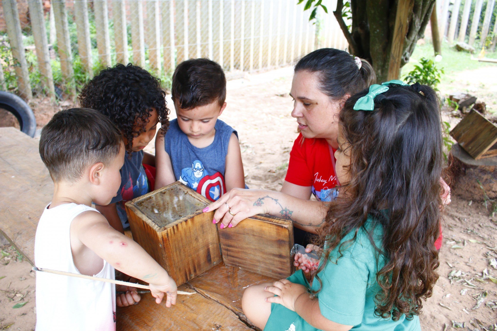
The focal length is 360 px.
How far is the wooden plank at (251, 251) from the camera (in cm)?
150.8
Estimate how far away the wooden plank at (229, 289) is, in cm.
153.7
